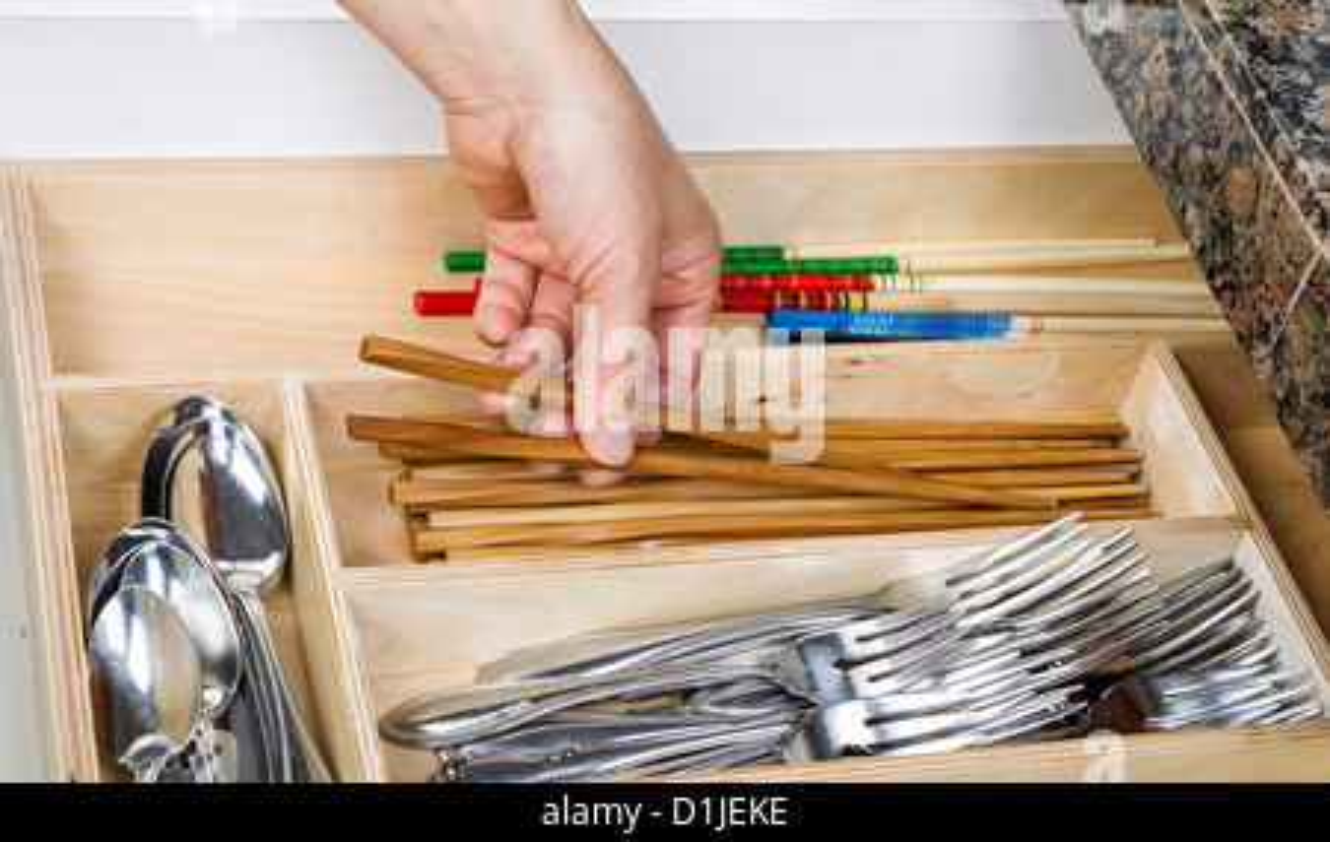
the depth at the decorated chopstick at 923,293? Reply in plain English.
The camera is separated from the decorated chopstick at 923,293 by 0.777 m.
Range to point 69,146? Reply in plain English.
Relative to the camera, point 69,146 sits at a depth of 0.742 m.
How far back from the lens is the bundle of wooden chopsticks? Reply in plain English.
From the lens, the bundle of wooden chopsticks is about 0.704 m away.
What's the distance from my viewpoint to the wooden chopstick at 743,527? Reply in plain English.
In this image, the depth of the wooden chopstick at 743,527 is roughly 0.699 m.
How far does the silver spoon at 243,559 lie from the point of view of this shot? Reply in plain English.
Relative to the camera, the silver spoon at 243,559 sits at a depth of 0.672 m.
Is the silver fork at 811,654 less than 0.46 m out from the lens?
no
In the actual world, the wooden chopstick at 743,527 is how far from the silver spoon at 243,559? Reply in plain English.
A straight line from the wooden chopstick at 743,527 to the silver spoon at 243,559 would be 0.142 m long.
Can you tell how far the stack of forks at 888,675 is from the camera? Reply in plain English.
The stack of forks at 888,675 is at a depth of 0.665 m.
